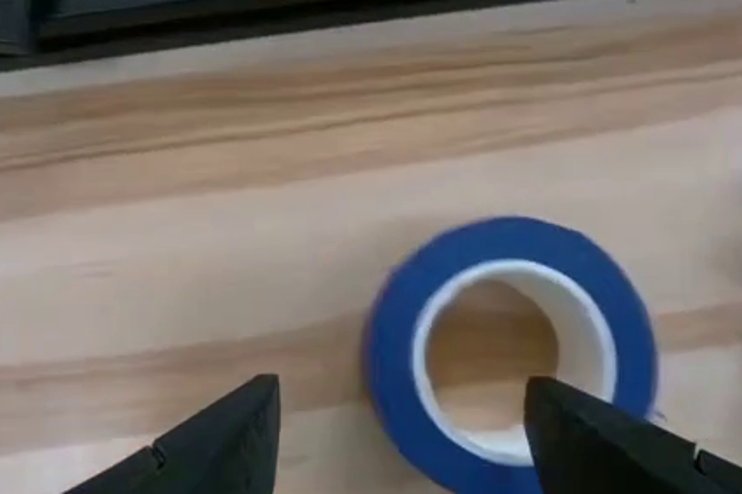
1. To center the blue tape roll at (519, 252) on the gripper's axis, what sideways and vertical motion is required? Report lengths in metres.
right by 0.026; up by 0.026
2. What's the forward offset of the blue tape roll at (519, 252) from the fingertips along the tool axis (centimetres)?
2.1
